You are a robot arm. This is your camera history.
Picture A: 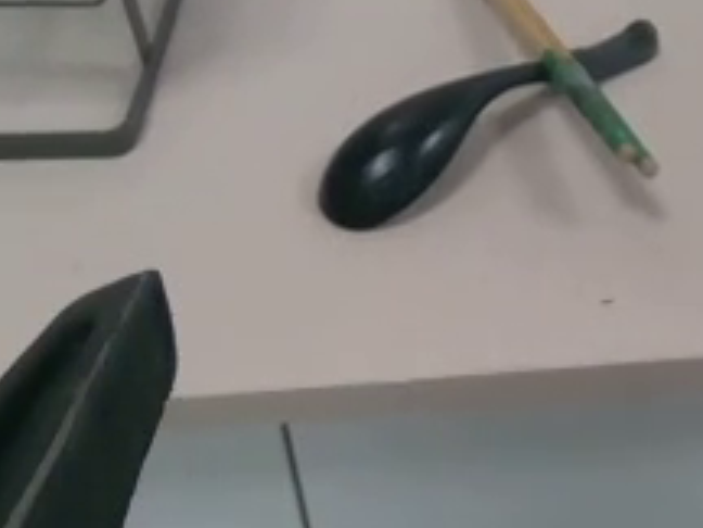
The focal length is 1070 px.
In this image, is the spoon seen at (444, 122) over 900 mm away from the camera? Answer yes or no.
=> No.
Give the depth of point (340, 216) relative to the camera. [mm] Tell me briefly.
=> Depth: 374 mm.
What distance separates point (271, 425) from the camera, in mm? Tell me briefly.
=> 333 mm or so.
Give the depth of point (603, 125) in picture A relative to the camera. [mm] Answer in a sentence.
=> The camera is 375 mm from point (603, 125) in picture A.
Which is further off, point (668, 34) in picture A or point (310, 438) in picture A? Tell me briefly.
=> Point (668, 34) in picture A, by depth.
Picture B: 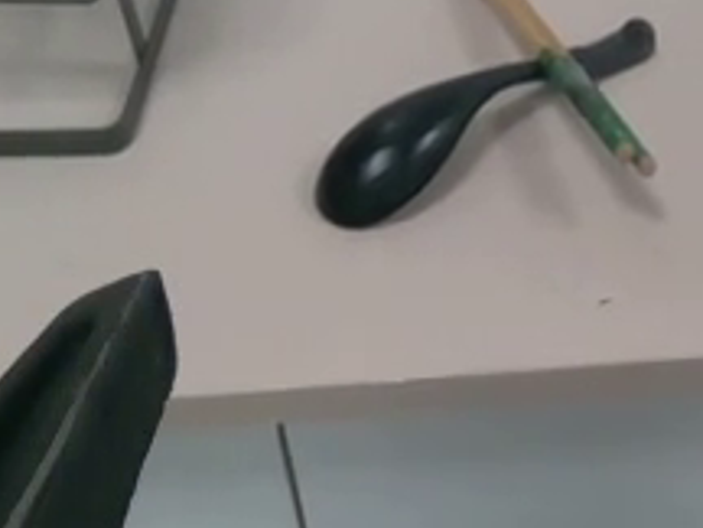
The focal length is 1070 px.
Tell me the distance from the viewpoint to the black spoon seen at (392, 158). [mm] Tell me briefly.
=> Roughly 367 mm.
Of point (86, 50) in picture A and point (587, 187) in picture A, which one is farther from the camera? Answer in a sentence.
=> I'd go with point (86, 50) in picture A.
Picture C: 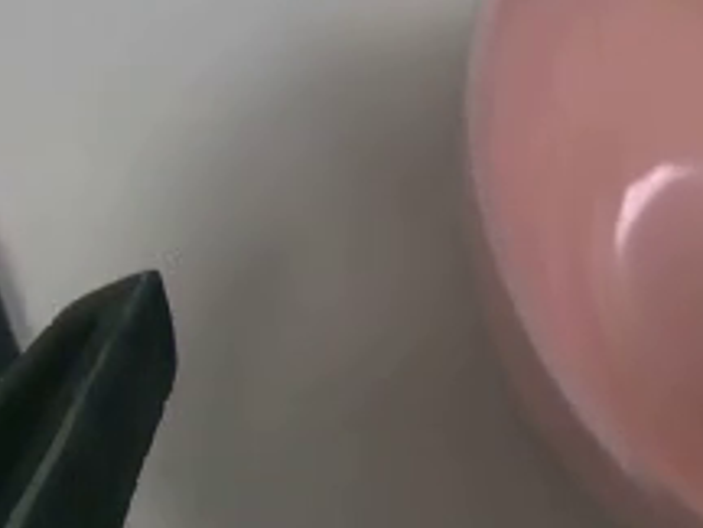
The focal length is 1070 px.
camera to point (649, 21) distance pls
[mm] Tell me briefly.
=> Approximately 213 mm.
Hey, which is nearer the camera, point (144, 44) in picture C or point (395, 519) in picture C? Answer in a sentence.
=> Point (395, 519) in picture C is closest.
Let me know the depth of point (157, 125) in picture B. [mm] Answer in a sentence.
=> The camera is 422 mm from point (157, 125) in picture B.
